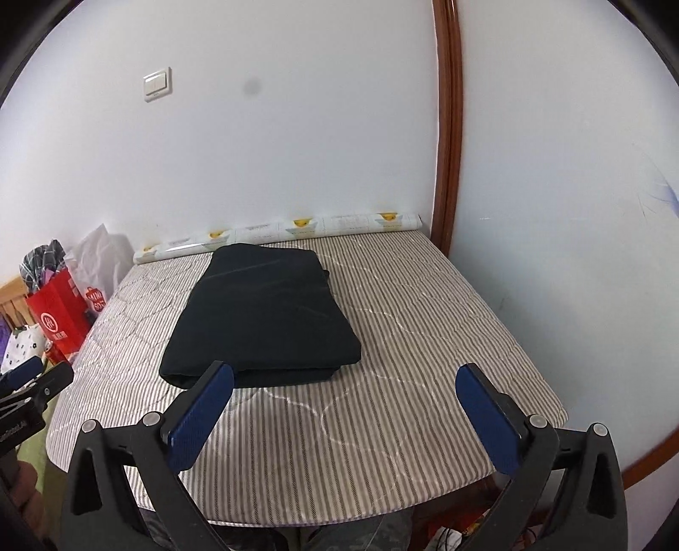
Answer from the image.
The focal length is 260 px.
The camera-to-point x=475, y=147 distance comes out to 483 mm.
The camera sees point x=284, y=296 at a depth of 429 mm.
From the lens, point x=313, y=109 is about 529 mm away.
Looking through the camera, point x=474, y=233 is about 599 mm away.
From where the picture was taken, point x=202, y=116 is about 481 mm away.
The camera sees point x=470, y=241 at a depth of 625 mm.
